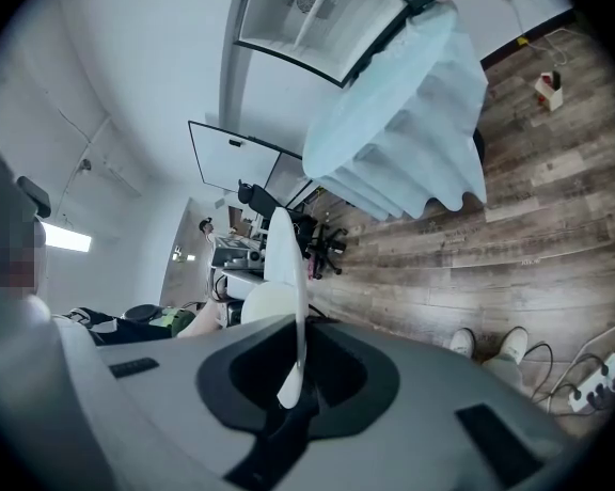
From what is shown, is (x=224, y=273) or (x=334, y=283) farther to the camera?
(x=334, y=283)

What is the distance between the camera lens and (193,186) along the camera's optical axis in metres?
2.384

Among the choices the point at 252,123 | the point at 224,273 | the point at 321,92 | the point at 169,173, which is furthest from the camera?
the point at 169,173

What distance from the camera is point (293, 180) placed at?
2.057 m

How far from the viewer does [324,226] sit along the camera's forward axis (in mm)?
1908

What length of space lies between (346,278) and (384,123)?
1.240 metres

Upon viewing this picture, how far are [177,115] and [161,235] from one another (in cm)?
206.8

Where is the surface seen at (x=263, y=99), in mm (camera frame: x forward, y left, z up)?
(968, 342, 1146)

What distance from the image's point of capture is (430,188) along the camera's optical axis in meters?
0.390

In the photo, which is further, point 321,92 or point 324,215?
point 324,215

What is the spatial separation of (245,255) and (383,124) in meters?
0.376

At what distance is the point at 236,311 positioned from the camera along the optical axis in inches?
7.74

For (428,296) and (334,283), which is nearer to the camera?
(428,296)

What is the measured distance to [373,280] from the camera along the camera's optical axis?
43.40 inches

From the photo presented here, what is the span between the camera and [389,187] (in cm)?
44.1

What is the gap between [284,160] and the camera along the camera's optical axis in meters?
1.687

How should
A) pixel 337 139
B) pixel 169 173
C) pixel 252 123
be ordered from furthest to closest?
pixel 169 173 → pixel 252 123 → pixel 337 139

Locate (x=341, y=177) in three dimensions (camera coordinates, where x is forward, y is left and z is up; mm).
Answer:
(463, -104, 206)

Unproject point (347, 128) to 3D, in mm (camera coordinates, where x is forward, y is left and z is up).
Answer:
(417, -125, 354)

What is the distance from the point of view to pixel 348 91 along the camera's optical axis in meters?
0.454

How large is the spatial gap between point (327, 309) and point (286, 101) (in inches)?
72.60

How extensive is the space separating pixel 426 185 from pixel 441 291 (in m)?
0.588

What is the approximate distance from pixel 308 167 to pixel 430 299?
899 mm
